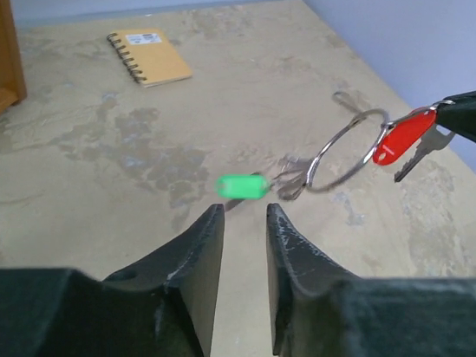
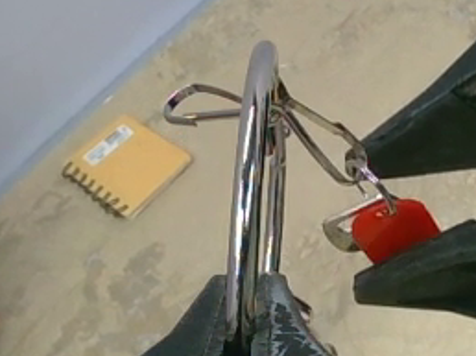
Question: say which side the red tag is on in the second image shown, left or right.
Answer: right

